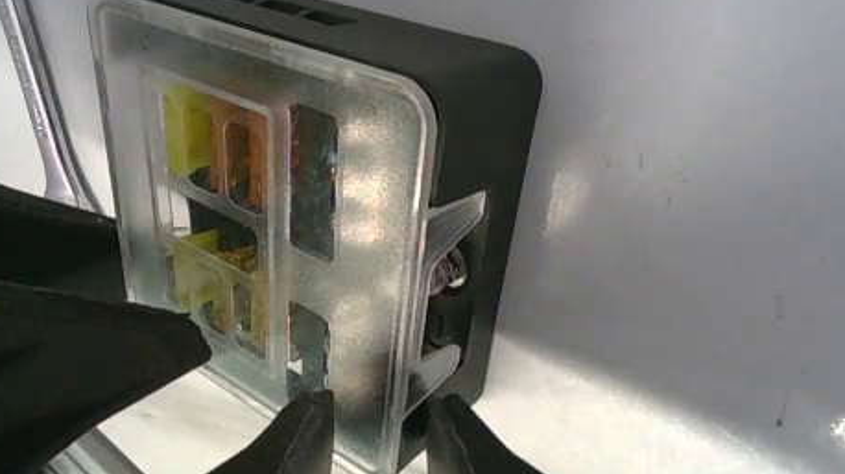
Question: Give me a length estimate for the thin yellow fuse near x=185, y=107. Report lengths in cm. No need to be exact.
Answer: 2 cm.

